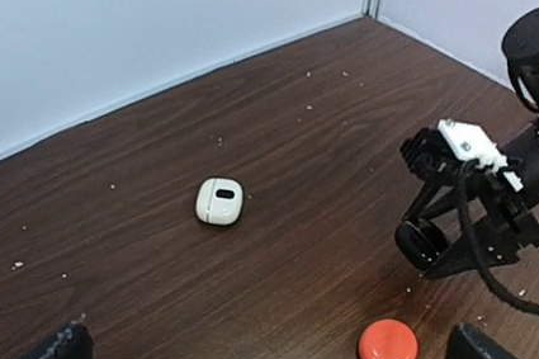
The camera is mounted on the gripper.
Compute the lateral displacement of the white charging case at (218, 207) from the center of the fingertips.
(1) 0.049 meters to the left (2) 0.049 meters to the right
(1)
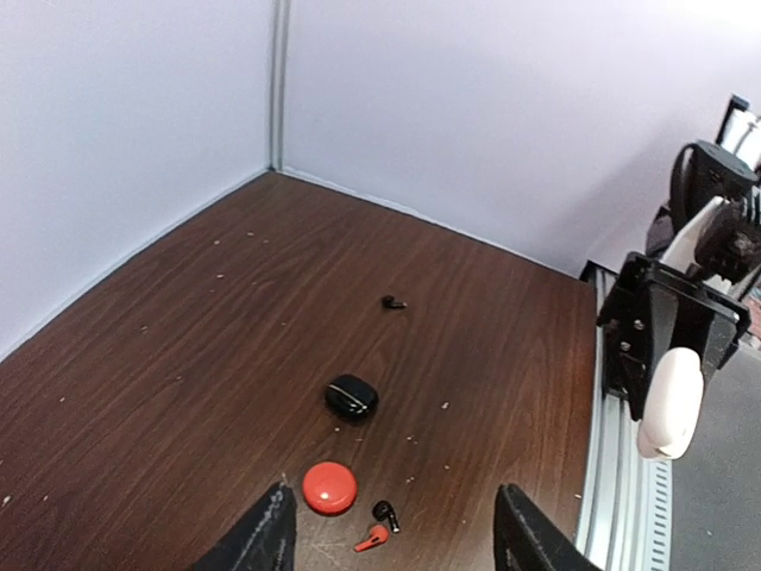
Compute the lateral displacement of the black earbud at (384, 512) from the center of the fingertips. [meters]
0.008 meters to the left
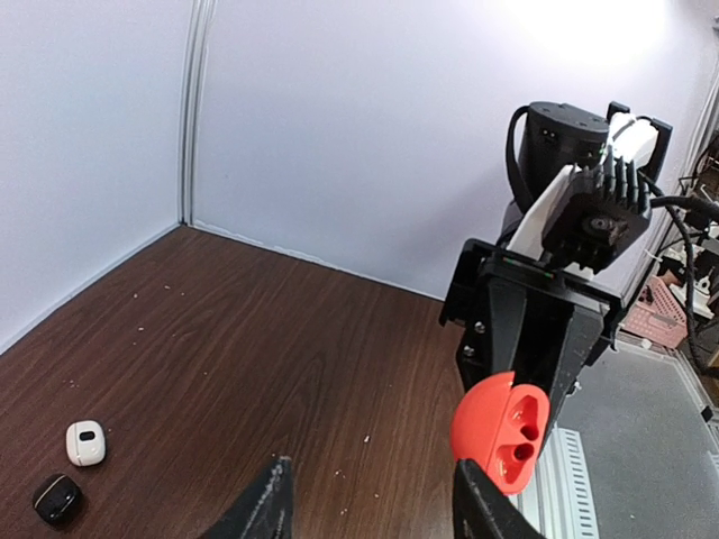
Compute the lateral displacement of the small white case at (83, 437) from the center of the fingertips.
(1) 0.305 meters to the right (2) 0.305 meters to the left
(2)
